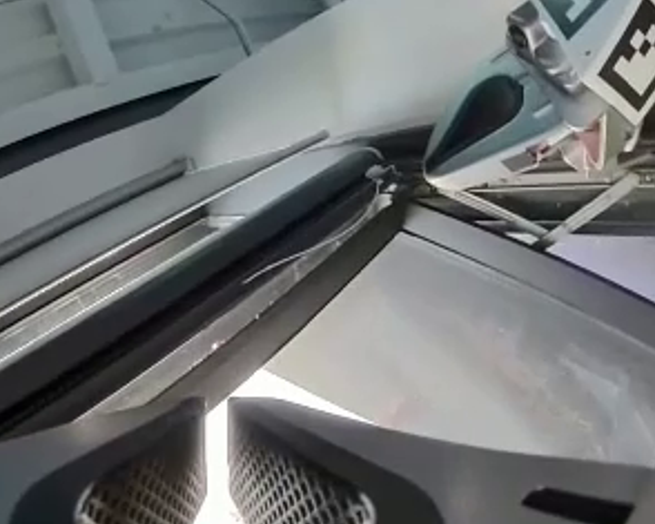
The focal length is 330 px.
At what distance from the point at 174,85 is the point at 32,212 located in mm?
684

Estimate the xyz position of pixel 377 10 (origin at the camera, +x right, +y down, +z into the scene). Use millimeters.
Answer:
(94, -370, 441)

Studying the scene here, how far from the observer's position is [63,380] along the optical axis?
209 millimetres

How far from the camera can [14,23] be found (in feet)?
2.279

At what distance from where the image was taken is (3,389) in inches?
7.00

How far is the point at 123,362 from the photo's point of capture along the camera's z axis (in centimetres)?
23.5

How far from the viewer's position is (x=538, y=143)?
0.195 meters

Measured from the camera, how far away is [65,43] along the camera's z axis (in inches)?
32.25

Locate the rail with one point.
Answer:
(159, 266)

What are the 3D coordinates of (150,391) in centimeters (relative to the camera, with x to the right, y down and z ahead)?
(-13.9, 11.0, 24.4)

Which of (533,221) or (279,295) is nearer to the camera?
(279,295)

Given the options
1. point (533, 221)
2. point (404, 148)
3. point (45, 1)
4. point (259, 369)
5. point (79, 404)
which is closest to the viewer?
point (79, 404)

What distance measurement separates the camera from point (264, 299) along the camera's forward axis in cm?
32.8

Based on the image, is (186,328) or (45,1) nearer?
(186,328)

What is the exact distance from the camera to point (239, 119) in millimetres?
736

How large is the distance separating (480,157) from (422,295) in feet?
1.134

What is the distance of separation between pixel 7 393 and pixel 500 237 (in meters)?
0.564

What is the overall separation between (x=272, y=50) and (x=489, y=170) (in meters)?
0.540
